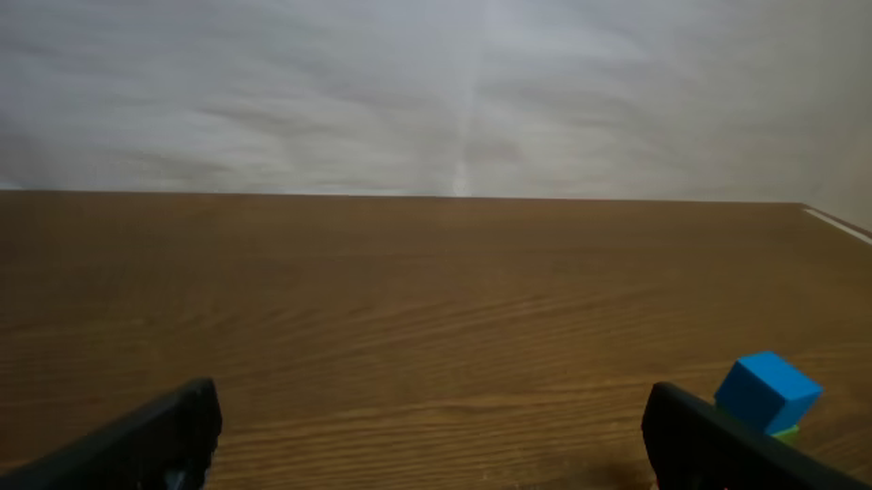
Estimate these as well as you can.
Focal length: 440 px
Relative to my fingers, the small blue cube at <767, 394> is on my right.
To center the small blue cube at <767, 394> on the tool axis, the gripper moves 6.6 inches right and 3.7 inches down.
